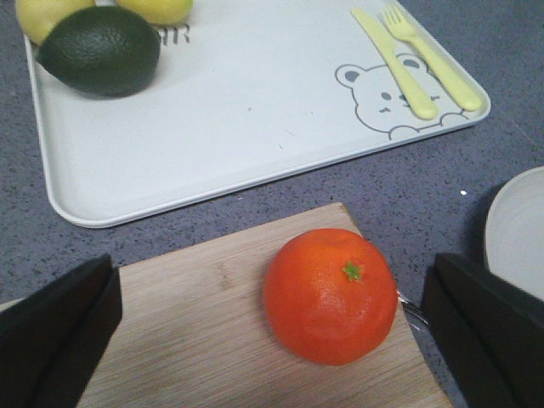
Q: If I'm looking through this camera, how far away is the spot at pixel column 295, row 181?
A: 0.322 meters
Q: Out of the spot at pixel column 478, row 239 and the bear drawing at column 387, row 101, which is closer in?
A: the spot at pixel column 478, row 239
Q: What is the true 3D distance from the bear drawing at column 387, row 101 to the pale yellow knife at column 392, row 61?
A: 0.057 meters
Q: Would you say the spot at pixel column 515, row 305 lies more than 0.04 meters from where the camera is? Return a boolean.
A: true
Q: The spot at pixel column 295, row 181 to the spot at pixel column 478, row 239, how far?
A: 0.144 meters
